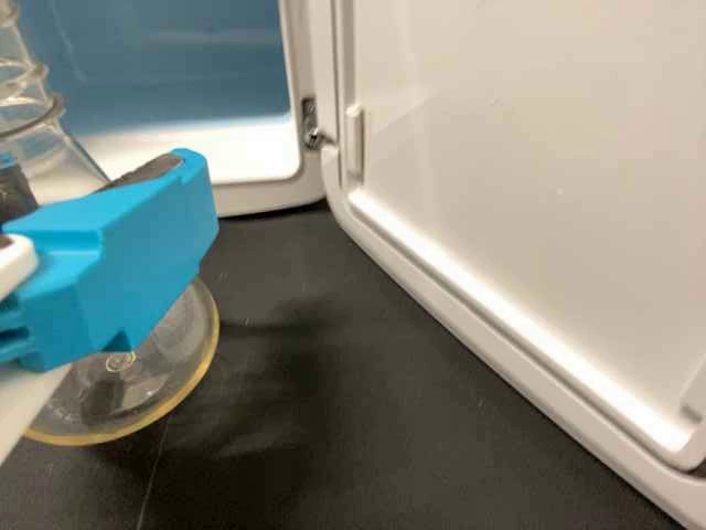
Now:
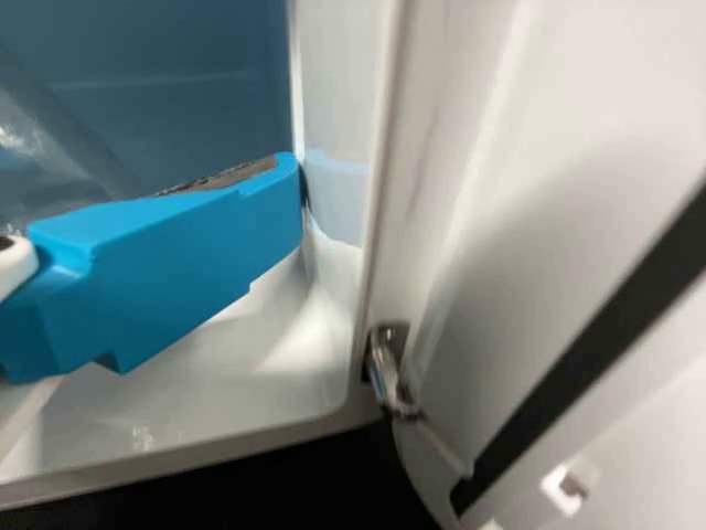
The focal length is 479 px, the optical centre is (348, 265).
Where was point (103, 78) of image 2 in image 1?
[196, 71]
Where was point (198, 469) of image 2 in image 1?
[223, 217]
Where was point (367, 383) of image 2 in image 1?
[307, 155]
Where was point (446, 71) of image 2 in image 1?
out of view
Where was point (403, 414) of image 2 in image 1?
[313, 142]
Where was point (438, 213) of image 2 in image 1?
[307, 17]
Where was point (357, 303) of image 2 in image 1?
[290, 84]
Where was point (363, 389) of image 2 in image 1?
[306, 161]
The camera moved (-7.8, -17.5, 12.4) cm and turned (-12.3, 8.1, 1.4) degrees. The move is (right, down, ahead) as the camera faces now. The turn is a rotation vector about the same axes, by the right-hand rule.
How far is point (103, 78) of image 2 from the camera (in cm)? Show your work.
Match in image 1: (196, 71)
Lens distortion: small
With the camera's turn undone = (196, 71) rotated by (12.3, -8.1, -1.4) degrees = (85, -75)
Parallax in y = -75 - 78 = -153 px
Pixels from centre = -75 - 265 = -340 px
Depth = (focal length * move down - pixels from centre * move ahead) / parallax = (479 * (-17.5) - (-340) * 12.4) / (-153) = (-8382.5 - (-4216)) / (-153) = -4166.5 / (-153) = 27.2 cm
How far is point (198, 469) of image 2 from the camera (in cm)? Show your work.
Match in image 1: (223, 217)
Lens distortion: small
With the camera's turn undone = (223, 217) rotated by (12.3, -8.1, -1.4) degrees = (137, 108)
Parallax in y = 108 - 469 = -361 px
Pixels from centre = 108 - 265 = -157 px
Depth = (focal length * move down - pixels from centre * move ahead) / parallax = (479 * (-17.5) - (-157) * 12.4) / (-361) = (-8382.5 - (-1946.8)) / (-361) = -6435.7 / (-361) = 17.8 cm
